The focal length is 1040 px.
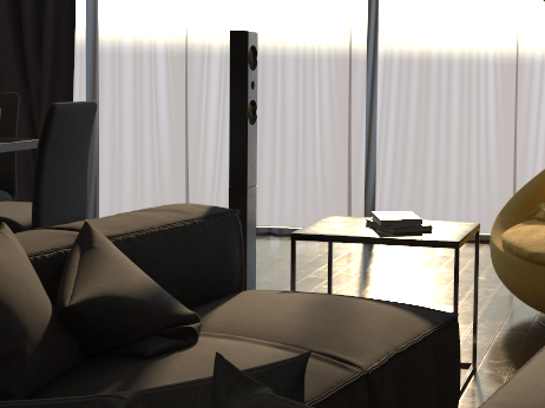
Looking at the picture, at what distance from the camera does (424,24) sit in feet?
21.9

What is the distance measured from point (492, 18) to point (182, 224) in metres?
3.82

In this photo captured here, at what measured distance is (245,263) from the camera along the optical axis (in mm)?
3991

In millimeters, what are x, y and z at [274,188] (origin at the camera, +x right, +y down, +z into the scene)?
(16, -108, 7093)

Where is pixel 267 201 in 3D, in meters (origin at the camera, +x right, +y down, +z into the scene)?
(-0.03, -0.02, 7.10)

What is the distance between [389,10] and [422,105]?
2.17 feet

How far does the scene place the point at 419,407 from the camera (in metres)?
2.89

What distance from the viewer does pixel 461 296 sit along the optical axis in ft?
17.0

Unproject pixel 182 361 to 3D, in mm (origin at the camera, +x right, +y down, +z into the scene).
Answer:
(-203, 367, 2552)

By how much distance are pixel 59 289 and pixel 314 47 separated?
447 centimetres

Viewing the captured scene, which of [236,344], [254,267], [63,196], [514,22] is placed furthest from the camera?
[514,22]

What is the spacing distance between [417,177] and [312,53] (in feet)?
3.52

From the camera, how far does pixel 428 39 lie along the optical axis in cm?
665

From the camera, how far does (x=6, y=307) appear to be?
240 centimetres

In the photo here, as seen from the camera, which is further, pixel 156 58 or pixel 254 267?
pixel 156 58

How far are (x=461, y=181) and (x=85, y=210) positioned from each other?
275cm

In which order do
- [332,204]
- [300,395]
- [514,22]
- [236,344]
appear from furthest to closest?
[332,204] → [514,22] → [236,344] → [300,395]

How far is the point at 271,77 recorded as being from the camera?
7.00 metres

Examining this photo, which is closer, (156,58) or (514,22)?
(514,22)

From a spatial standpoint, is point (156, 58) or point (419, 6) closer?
point (419, 6)

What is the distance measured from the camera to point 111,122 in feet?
24.0

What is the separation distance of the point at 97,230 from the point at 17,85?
4.55m

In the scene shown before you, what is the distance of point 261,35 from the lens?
22.8 feet
